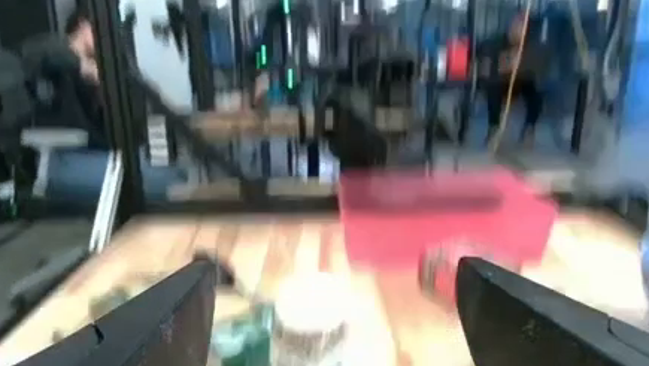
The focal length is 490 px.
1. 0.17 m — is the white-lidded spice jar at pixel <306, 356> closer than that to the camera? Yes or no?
No.
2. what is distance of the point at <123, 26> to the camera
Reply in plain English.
The camera sees the point at <123, 26> at a depth of 0.693 m.
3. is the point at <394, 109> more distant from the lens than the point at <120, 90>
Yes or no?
No.
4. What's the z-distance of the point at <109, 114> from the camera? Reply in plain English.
The estimated depth of the point at <109, 114> from the camera is 0.709 m.
